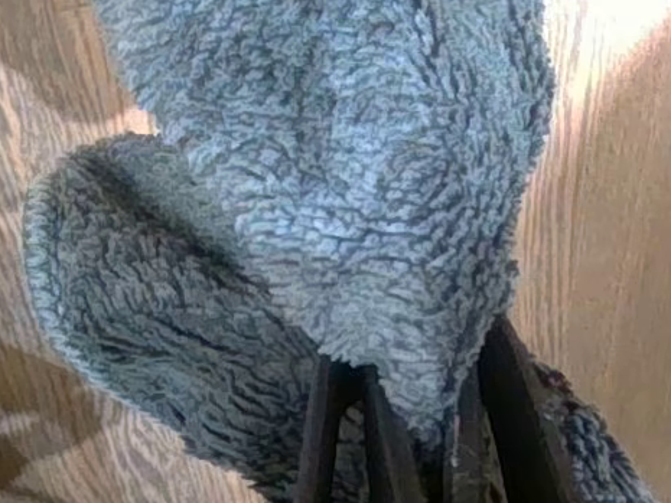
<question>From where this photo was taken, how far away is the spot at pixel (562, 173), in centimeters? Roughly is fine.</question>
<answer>52</answer>
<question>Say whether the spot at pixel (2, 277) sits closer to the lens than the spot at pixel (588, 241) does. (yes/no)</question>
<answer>Yes.</answer>
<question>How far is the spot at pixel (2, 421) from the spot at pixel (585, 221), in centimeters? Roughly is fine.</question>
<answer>35</answer>
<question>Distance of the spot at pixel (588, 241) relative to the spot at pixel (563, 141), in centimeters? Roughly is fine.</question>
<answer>7</answer>
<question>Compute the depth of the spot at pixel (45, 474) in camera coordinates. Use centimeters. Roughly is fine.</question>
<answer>53</answer>
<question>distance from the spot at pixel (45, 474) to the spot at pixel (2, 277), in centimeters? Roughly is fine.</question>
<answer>14</answer>
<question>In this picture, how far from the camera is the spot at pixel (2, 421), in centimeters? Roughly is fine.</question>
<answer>50</answer>
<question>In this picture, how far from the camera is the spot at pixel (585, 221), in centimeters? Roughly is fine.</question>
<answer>55</answer>
